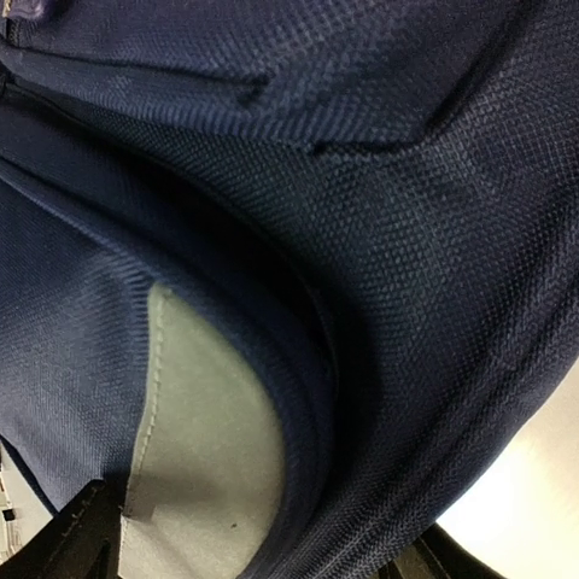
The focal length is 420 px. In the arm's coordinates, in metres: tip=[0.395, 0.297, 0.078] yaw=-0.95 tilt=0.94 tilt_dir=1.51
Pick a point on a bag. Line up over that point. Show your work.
Bag: at (257, 268)
Where the gripper would land: (253, 498)
Gap right in the image ≈ 0.009 m
Gap up in the image ≈ 0.056 m
Image right, in the arm's axes = (cos(yaw), sin(yaw)) = (cos(-0.95), sin(-0.95)) = (0.582, -0.813)
Image up, in the arm's axes = (-sin(yaw), cos(yaw)) = (0.813, 0.582)
Move = gap right × image right + gap up × image up = 0.009 × (0.582, -0.813) + 0.056 × (0.813, 0.582) = (0.051, 0.025) m
New position = tip + move = (0.395, 0.297) + (0.051, 0.025) = (0.446, 0.322) m
Distance to move = √(0.051² + 0.025²) = 0.057 m
Lined up before moving (within 0.02 m)? 0.057 ≥ 0.02, so no
